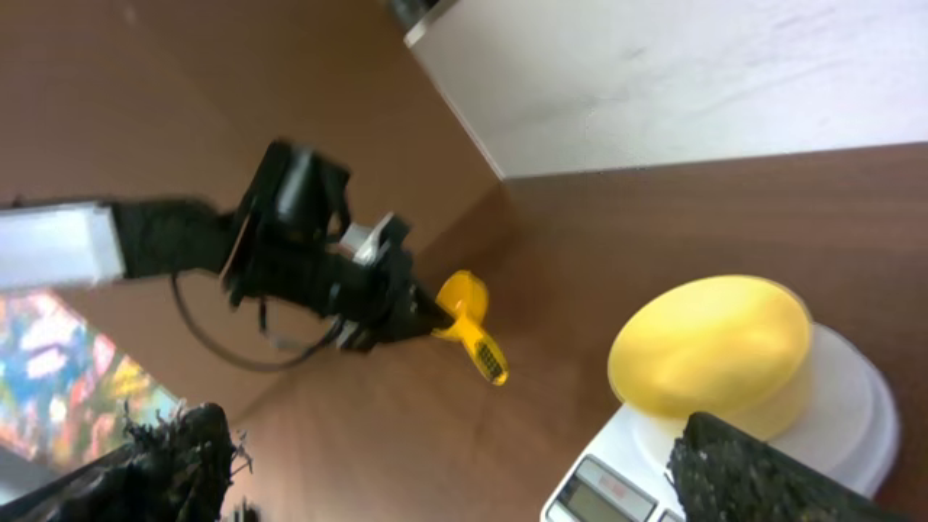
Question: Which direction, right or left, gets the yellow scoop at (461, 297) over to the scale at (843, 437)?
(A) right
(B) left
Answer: A

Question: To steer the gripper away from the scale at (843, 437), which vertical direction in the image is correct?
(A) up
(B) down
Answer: A

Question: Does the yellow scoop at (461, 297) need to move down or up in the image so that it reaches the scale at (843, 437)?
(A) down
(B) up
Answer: A

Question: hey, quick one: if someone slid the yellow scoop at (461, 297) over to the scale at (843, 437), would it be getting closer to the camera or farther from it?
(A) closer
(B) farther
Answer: A

